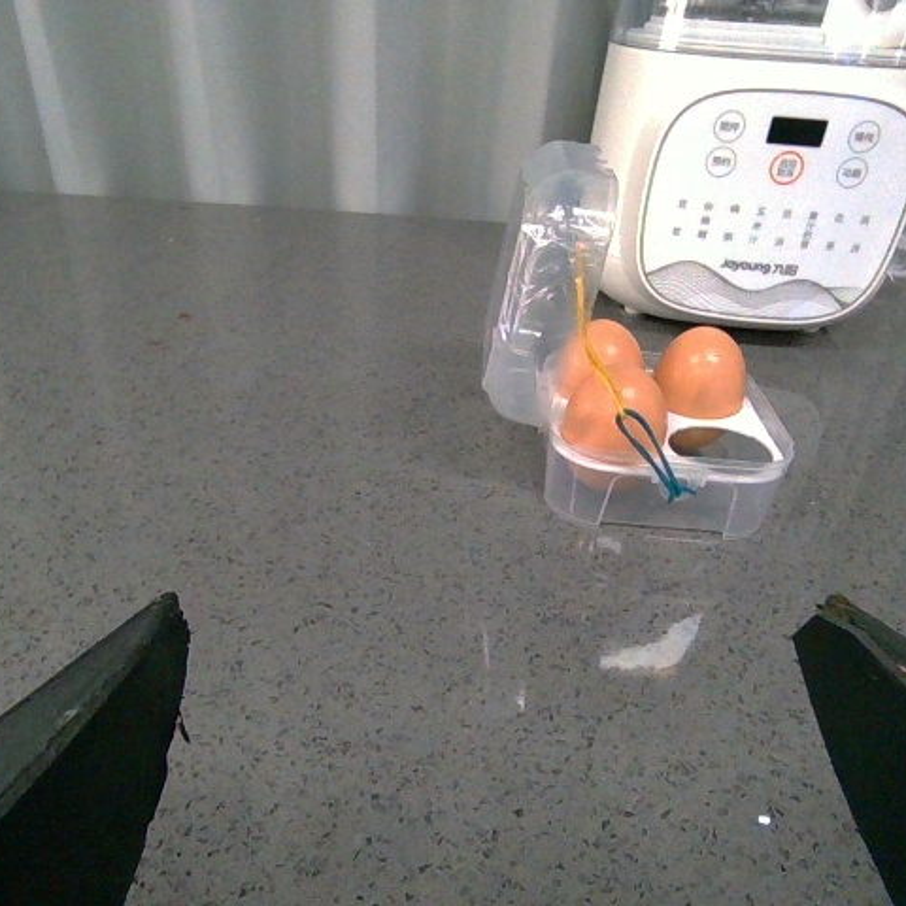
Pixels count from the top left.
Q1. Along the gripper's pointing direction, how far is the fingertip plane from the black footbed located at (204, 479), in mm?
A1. I'd need a view that shows the black footbed, and this one doesn't.

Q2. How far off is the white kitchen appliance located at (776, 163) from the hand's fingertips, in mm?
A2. Roughly 441 millimetres.

